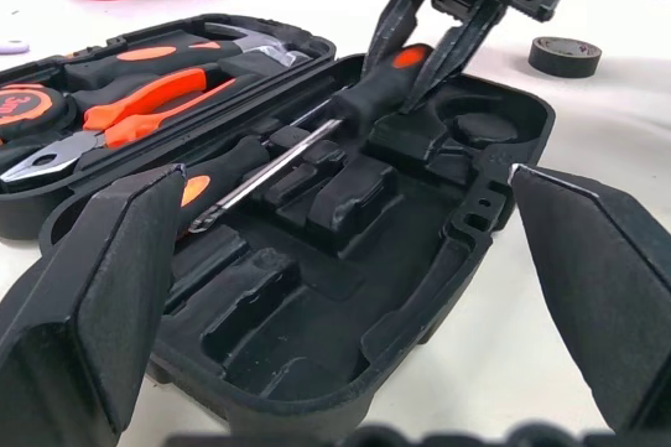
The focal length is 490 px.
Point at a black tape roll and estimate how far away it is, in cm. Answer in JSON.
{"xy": [565, 56], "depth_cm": 37.6}
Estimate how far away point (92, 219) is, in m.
0.07
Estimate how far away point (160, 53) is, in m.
0.31
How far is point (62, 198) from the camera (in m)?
0.20
